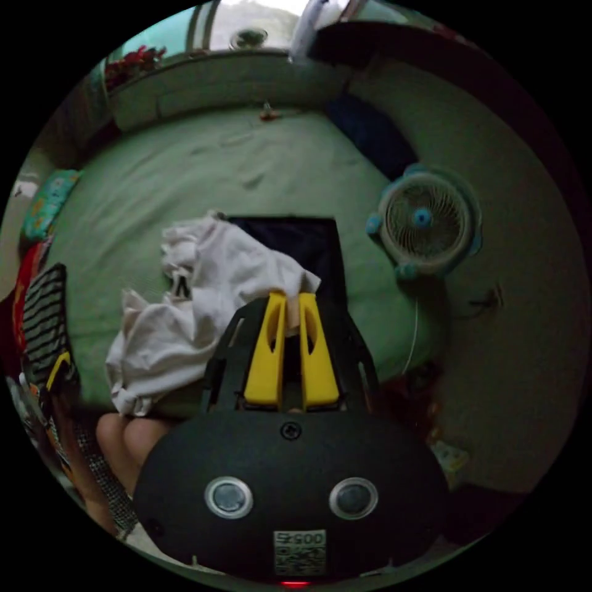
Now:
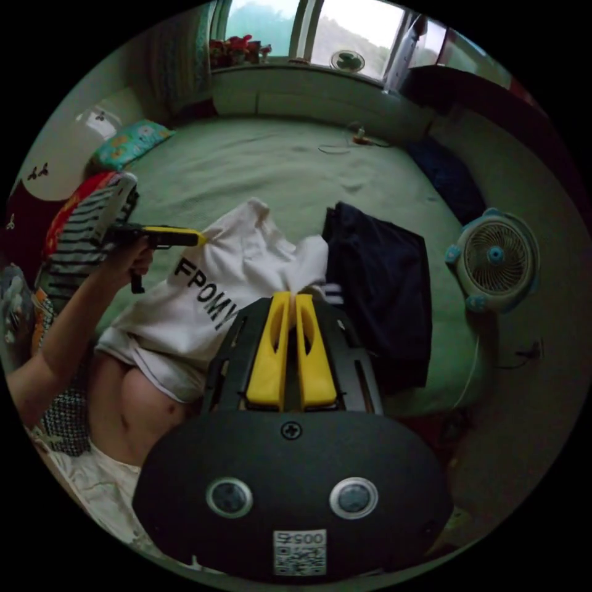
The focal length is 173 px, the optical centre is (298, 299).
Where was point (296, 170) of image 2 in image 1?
[192, 182]
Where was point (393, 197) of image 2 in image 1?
[301, 176]
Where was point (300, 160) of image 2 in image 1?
[197, 167]
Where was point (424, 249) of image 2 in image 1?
[335, 232]
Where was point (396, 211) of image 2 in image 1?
[305, 193]
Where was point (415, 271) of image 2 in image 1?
[322, 263]
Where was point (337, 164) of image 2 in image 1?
[237, 157]
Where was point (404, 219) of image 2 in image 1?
[314, 200]
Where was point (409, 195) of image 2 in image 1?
[322, 166]
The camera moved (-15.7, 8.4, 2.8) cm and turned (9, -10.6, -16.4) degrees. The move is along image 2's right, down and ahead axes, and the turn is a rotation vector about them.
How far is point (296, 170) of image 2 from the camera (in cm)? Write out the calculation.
Same point in image 1: (192, 182)
Lens distortion: too large to triangulate
Depth ≈ 58.2 cm
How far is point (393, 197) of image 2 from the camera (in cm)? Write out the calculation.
Same point in image 1: (301, 176)
Lens distortion: too large to triangulate
Depth ≈ 59.7 cm
